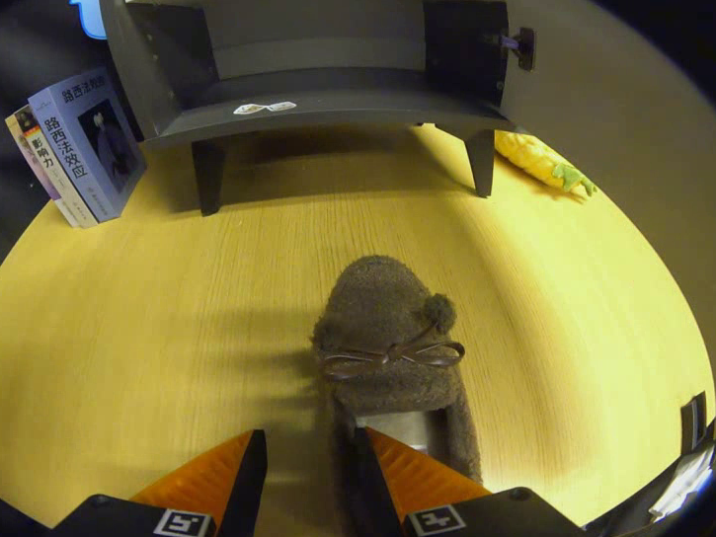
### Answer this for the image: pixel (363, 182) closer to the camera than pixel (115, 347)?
No

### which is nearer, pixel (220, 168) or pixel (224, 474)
Pixel (224, 474)

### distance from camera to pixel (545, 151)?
Approximately 0.359 meters

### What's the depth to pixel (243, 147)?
Approximately 0.444 meters

